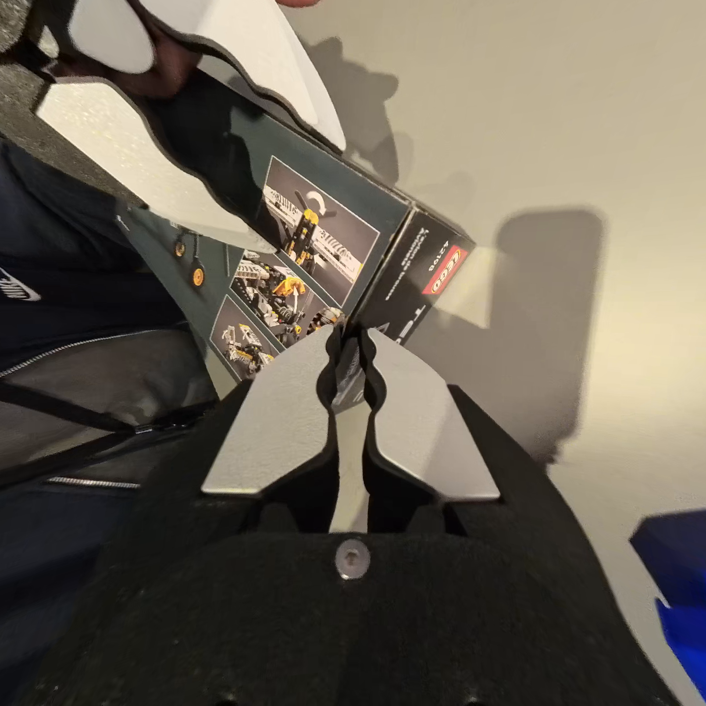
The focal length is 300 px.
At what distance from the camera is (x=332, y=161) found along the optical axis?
127 mm

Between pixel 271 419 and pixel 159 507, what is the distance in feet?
0.098

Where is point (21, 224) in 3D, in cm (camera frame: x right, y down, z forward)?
(-33.4, -12.9, 29.8)

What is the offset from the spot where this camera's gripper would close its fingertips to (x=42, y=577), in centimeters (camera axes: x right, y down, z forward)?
(-24.2, 18.4, 8.7)

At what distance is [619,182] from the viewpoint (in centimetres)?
14.1

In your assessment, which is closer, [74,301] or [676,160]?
[676,160]

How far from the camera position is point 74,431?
0.886ft

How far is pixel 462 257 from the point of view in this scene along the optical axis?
7.04 inches

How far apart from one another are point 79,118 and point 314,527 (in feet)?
0.984

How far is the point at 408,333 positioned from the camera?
201mm

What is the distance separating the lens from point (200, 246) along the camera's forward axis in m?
0.196

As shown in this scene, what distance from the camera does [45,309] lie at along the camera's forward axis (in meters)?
0.297

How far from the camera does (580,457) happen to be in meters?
0.164

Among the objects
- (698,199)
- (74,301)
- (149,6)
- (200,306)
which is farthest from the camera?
(74,301)

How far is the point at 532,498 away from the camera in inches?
2.52

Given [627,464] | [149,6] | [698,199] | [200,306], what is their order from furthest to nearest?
[200,306] > [627,464] > [698,199] > [149,6]

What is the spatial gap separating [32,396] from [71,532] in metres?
0.121

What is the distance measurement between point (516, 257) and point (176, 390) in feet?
1.194

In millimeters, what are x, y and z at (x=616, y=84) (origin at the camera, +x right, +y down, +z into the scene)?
(122, -124, 137)

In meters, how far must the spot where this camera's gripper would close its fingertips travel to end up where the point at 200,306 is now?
0.123

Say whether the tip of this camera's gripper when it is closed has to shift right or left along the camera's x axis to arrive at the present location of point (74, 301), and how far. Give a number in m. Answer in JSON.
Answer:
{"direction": "left", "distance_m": 0.298}

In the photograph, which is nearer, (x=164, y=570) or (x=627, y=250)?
(x=164, y=570)

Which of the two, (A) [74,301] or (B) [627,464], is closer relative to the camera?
(B) [627,464]

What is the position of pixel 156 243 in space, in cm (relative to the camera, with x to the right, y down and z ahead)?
(-15.2, -8.5, 22.9)

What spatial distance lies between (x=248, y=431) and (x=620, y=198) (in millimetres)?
193

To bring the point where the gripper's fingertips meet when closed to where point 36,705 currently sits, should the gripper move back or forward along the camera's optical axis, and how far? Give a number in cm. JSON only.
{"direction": "back", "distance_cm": 10.6}

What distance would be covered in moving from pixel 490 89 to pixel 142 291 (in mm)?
420
